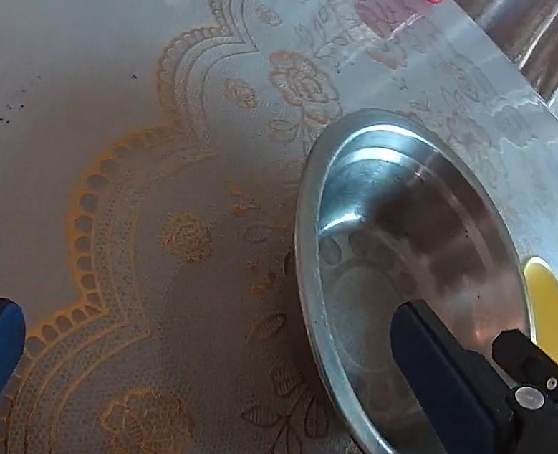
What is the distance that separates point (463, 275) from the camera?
23.5 cm

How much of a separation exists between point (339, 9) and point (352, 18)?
1.4cm

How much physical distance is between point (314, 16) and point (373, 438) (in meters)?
0.29

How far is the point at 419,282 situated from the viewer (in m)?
0.24

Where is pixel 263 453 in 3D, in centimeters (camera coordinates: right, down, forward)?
(-0.3, 9.0, 15.8)

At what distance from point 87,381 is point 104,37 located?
0.515ft

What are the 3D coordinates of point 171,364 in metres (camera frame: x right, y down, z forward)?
(-0.037, 0.051, 0.151)

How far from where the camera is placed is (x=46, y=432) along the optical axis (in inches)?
4.54

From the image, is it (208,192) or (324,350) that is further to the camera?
(208,192)

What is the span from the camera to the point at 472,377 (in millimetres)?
85

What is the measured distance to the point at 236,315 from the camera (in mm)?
175

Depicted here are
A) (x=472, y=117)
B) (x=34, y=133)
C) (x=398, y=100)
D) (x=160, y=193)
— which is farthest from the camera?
(x=472, y=117)

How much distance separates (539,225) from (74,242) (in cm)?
46.7

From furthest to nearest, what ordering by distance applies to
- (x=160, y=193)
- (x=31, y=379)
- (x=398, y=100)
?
(x=398, y=100) > (x=160, y=193) > (x=31, y=379)

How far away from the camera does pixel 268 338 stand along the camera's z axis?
179mm

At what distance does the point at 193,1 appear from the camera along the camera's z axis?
23.8 cm

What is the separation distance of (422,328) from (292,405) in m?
0.09

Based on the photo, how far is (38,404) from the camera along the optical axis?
0.12 m

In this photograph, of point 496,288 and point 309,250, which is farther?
point 496,288

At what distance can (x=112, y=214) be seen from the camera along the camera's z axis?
15.8 cm

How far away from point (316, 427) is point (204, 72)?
0.595ft

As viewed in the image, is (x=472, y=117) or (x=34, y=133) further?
(x=472, y=117)

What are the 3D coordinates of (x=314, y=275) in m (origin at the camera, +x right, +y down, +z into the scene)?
(0.011, 0.015, 0.134)
